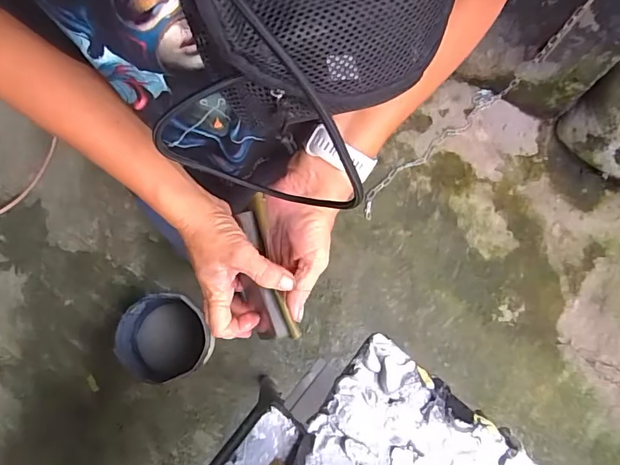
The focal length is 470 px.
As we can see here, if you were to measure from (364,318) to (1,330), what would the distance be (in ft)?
3.515

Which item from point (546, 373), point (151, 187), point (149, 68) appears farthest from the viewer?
point (546, 373)

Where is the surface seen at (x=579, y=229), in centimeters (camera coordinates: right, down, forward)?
(79.6, -0.8, 144.5)

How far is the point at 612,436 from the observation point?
1.350m

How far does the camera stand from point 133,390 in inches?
52.23

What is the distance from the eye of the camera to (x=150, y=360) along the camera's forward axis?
1.222 m

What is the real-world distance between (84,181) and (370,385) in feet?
4.112

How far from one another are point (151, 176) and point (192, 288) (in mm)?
1004

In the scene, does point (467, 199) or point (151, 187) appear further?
point (467, 199)

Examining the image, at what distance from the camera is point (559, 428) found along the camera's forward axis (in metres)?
1.321

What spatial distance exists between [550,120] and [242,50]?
1.498m

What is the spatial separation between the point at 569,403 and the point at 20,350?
1.572 meters

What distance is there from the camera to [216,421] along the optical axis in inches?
50.63

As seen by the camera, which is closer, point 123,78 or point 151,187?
point 123,78

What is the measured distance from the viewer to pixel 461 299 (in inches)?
55.15

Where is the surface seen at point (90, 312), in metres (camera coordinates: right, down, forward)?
(-0.654, 0.240, 1.347)

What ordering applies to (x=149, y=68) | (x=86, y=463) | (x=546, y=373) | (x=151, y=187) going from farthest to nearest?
1. (x=546, y=373)
2. (x=86, y=463)
3. (x=151, y=187)
4. (x=149, y=68)

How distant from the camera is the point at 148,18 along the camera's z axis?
0.300m

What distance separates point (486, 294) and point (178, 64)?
126.4cm

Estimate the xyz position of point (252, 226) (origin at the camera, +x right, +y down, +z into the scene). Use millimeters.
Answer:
(-57, -6, 460)

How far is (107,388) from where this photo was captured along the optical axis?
4.314ft

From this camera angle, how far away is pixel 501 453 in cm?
50.1

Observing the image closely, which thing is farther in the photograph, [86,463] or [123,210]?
[123,210]
